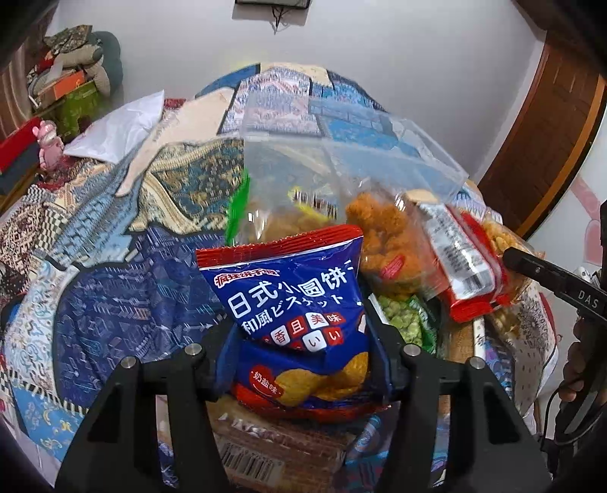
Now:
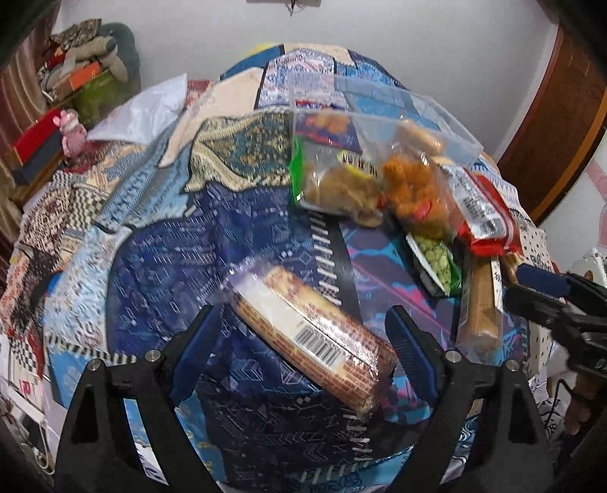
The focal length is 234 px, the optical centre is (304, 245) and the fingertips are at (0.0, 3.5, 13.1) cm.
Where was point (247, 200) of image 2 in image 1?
[189, 246]
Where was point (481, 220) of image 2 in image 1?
[464, 274]
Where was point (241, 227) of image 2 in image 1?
[176, 281]
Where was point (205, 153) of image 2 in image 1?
[153, 186]
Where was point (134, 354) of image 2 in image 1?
[80, 405]
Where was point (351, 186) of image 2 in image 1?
[302, 230]
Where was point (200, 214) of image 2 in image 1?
[140, 259]
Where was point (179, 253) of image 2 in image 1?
[117, 305]
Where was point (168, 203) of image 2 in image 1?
[112, 243]
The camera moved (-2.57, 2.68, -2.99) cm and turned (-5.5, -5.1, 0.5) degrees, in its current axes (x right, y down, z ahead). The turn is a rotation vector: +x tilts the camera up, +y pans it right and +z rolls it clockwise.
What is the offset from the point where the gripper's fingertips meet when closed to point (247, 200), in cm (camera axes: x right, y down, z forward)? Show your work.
Same point in image 1: (189, 246)
Lens distortion: too large to triangulate
Depth: about 21.3 cm
Right of the camera: about -5.3 cm
Down from the camera: about -4.2 cm
From the fingertips = (right, down, depth) - fingertips = (-5.3, -4.2, 21.3) - (0.0, 3.5, 13.1) = (-5.3, -7.7, 8.2) cm
If I closed now, would that point be between the fingertips? no
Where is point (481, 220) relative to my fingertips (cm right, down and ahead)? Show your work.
Same point in image 1: (464, 274)
Lens distortion: too large to triangulate
Depth: about 15.0 cm
Right of the camera: about 14.5 cm
Down from the camera: about -2.0 cm
From the fingertips = (right, down, depth) - fingertips = (14.5, -2.0, 15.0) - (0.0, 3.5, 13.1) = (14.5, -5.5, 1.9) cm
If I closed now, would that point be between the fingertips? no
